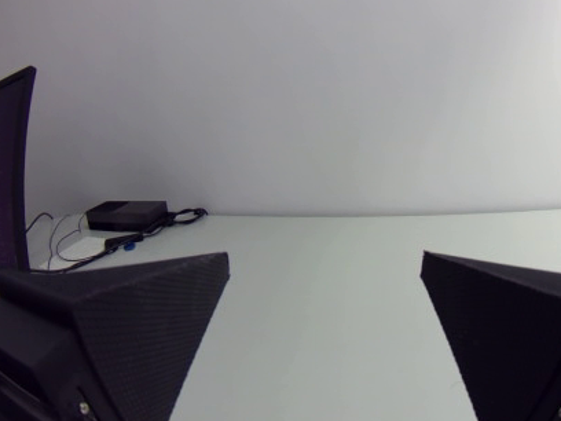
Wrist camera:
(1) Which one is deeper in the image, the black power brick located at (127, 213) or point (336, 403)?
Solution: The black power brick located at (127, 213).
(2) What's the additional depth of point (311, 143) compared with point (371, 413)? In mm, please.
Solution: Roughly 520 mm.
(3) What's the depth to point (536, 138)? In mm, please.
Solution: Roughly 630 mm.
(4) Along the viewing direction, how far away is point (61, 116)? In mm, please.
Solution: Roughly 926 mm.
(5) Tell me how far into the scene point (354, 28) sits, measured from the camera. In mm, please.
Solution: Roughly 654 mm.
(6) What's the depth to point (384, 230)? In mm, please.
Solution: Roughly 711 mm.
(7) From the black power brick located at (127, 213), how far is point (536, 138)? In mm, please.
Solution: Roughly 1150 mm.
